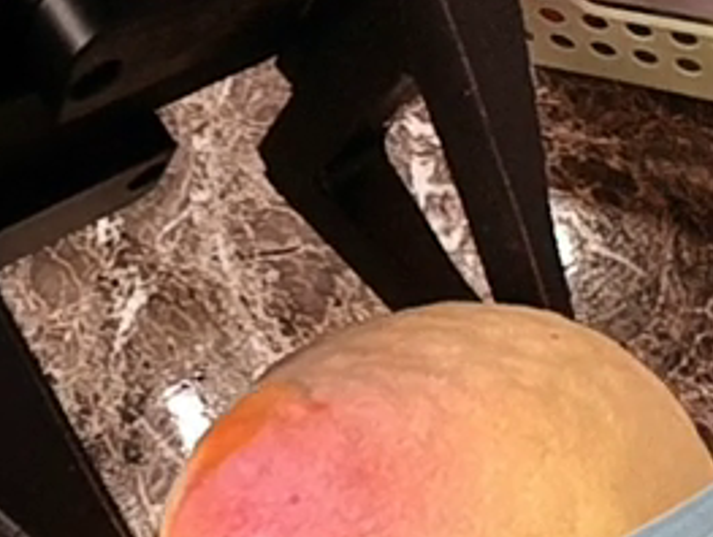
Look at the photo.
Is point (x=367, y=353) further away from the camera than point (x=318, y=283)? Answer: no
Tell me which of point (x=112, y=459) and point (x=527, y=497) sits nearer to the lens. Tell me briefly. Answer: Point (x=527, y=497).
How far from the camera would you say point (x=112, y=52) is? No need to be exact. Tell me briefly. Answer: 10 centimetres.
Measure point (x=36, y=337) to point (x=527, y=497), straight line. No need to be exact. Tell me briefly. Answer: That's roughly 31 centimetres.
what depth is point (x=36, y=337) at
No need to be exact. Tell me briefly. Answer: It's roughly 37 centimetres from the lens.
